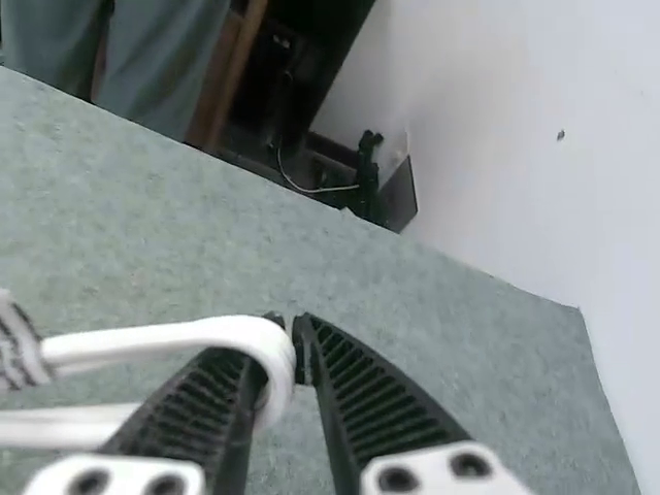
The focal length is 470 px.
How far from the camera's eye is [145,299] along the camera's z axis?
379 mm

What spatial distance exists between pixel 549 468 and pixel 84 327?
0.430 meters

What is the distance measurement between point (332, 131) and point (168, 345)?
1624 millimetres

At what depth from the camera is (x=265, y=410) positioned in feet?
0.371

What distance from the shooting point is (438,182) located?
1132mm

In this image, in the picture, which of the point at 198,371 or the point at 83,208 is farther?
the point at 83,208

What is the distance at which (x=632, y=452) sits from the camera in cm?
49.2

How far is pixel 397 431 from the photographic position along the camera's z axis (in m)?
0.089

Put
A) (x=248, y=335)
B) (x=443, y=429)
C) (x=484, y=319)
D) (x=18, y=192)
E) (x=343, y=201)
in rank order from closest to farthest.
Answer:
1. (x=443, y=429)
2. (x=248, y=335)
3. (x=18, y=192)
4. (x=484, y=319)
5. (x=343, y=201)

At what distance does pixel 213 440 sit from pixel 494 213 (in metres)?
0.863

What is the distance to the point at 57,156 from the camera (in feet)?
1.410

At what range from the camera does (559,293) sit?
0.664 metres

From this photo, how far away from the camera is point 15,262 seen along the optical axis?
1.162ft

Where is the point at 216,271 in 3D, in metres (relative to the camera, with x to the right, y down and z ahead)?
(-0.097, 0.027, 0.423)

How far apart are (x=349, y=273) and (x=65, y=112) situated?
32.7 cm

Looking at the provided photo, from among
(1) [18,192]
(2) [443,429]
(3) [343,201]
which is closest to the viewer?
(2) [443,429]

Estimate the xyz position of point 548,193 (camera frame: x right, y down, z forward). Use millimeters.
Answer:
(363, -78, 757)

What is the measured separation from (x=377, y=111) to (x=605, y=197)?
1037mm

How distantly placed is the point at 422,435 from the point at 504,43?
1.143 meters

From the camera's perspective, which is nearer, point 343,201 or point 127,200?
point 127,200

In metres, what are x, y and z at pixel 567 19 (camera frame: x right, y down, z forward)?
(0.447, -0.408, 0.857)

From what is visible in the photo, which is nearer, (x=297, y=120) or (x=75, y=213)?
(x=75, y=213)

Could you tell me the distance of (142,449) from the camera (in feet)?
0.275
